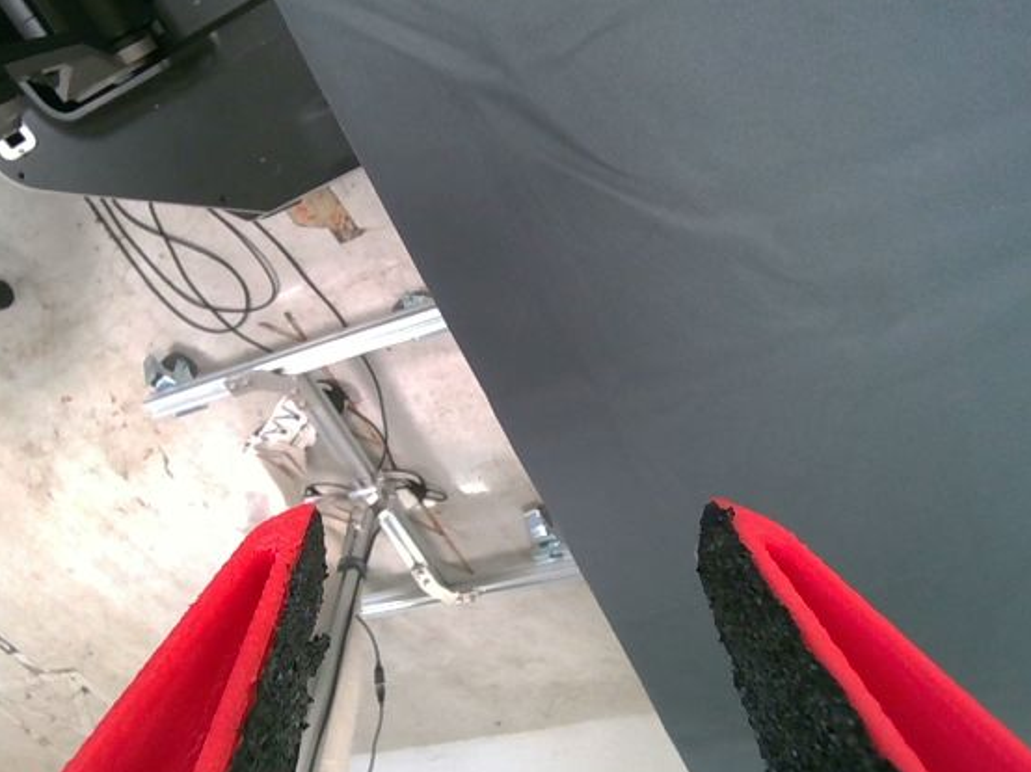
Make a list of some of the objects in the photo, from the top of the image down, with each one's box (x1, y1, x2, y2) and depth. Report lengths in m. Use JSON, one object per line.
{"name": "black cable", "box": [84, 197, 270, 352], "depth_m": 1.448}
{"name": "black cable", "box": [382, 467, 449, 504], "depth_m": 1.615}
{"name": "black cable", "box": [303, 482, 354, 499], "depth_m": 1.583}

